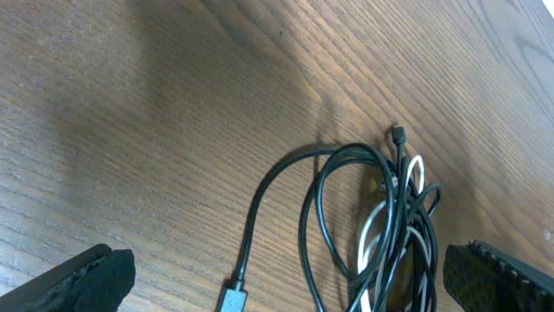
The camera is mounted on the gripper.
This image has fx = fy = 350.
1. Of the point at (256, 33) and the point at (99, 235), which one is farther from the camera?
point at (256, 33)
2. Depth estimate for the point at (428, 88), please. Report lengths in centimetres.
33.1
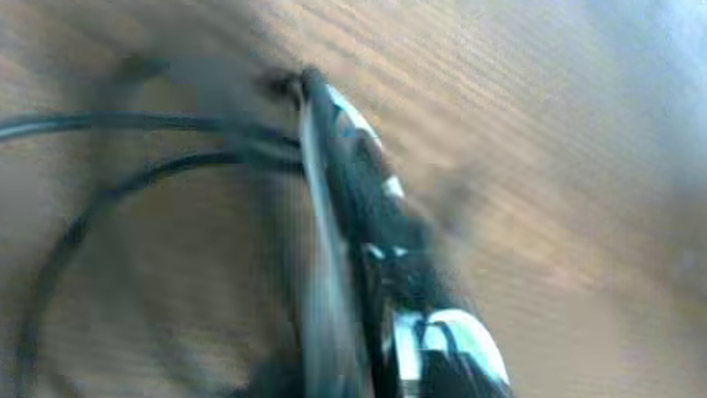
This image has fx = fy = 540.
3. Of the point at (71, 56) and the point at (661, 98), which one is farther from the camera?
point at (661, 98)
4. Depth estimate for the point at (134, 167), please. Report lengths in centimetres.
17.1
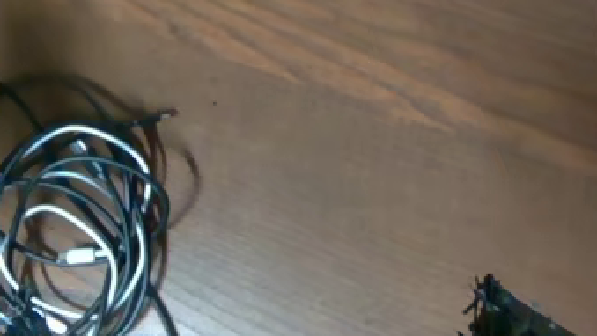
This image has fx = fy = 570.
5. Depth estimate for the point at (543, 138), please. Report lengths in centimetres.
36.7
